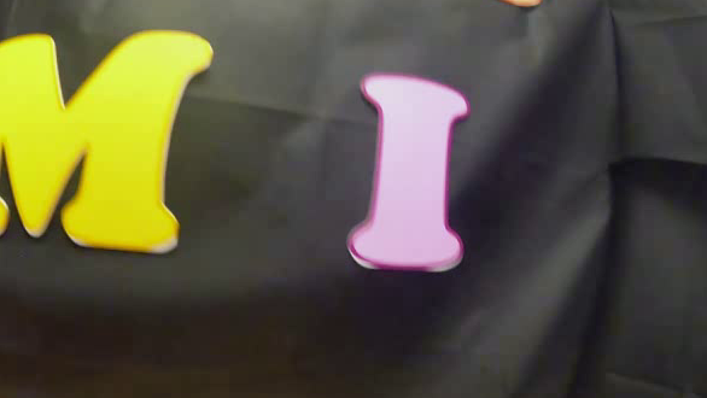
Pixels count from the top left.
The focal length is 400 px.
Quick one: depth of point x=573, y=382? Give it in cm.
58 centimetres
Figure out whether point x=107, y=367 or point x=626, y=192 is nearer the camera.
point x=107, y=367
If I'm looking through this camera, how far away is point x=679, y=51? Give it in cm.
59 centimetres
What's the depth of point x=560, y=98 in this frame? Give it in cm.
66 centimetres
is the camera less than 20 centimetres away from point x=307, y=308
no
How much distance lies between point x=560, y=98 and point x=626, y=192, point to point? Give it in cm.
25 centimetres
